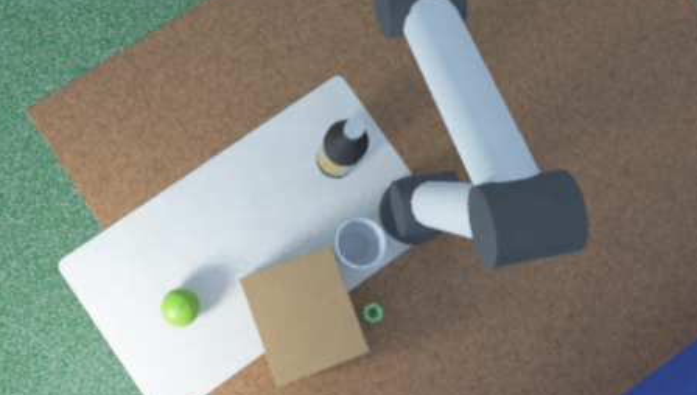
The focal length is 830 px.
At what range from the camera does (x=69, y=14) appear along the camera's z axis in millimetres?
2170

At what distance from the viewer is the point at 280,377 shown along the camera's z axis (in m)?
1.432

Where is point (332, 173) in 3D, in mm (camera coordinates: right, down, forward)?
(-30, -44, 1519)

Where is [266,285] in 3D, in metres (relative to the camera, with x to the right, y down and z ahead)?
(-0.143, 0.154, 1.447)

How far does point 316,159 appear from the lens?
156.7cm

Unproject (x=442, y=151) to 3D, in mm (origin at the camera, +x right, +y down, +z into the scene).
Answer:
(182, -89, 1605)

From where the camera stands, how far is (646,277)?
1.621 metres

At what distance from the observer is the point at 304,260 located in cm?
146.0

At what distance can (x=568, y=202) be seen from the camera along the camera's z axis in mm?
925

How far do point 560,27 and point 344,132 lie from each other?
61.0 centimetres

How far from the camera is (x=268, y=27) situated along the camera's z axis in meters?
1.596

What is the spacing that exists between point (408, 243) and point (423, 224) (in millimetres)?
141

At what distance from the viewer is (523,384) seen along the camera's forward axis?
1.569m

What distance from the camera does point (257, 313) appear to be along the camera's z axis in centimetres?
144.0
